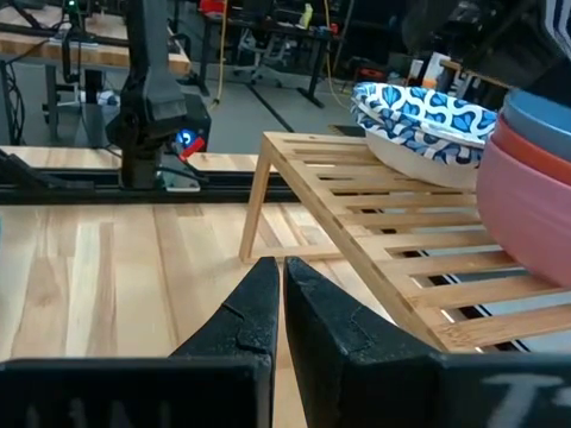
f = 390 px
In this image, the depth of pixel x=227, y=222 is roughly 56.1 cm.
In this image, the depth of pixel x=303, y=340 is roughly 8.3 cm.
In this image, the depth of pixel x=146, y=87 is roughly 46.6 cm.
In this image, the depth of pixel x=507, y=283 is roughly 25.9 cm.
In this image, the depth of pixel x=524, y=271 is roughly 28.0 cm.
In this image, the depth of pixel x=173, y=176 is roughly 58.3 cm.
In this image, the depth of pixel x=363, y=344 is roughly 6.4 cm.
